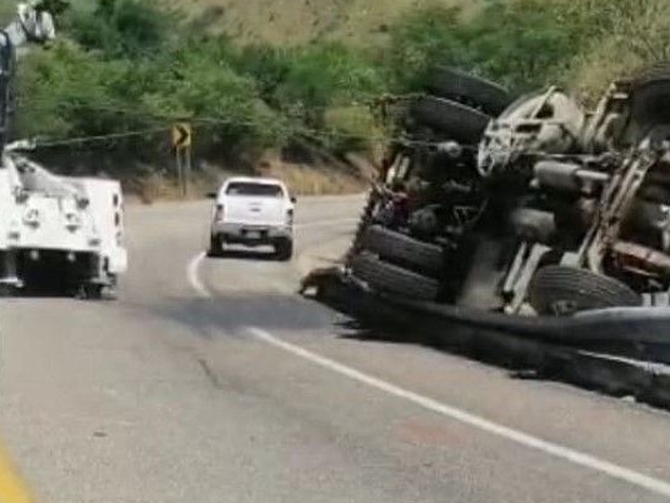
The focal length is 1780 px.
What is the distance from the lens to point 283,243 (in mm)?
38191

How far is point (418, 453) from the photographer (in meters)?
10.7

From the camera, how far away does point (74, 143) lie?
6199 cm

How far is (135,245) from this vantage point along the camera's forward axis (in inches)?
1579

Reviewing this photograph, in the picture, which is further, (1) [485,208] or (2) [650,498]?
(1) [485,208]

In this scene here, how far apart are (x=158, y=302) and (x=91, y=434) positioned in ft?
44.9

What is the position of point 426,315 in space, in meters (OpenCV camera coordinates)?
(0.99, 0.69, 19.12)

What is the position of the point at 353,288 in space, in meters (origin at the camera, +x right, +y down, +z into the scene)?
(0.22, 0.45, 21.64)

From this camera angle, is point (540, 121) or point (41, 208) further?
point (41, 208)

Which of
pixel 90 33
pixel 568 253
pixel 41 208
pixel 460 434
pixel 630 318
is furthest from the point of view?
pixel 90 33

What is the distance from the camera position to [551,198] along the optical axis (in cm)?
1828

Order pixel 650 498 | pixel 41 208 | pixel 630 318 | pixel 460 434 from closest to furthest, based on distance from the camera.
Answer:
pixel 650 498, pixel 460 434, pixel 630 318, pixel 41 208

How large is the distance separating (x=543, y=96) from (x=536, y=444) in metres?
8.52

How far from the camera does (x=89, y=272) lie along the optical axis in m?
24.8

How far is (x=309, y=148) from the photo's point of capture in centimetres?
7965

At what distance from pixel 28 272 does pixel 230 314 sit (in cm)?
381

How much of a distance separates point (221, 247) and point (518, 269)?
2046cm

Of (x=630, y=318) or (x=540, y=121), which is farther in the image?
(x=540, y=121)

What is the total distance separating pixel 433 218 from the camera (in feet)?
63.4

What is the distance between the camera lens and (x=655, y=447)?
37.1ft

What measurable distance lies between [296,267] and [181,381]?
71.0 feet

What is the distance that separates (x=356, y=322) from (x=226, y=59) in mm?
58218

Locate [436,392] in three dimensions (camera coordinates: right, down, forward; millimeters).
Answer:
(828, 1143, 14440)
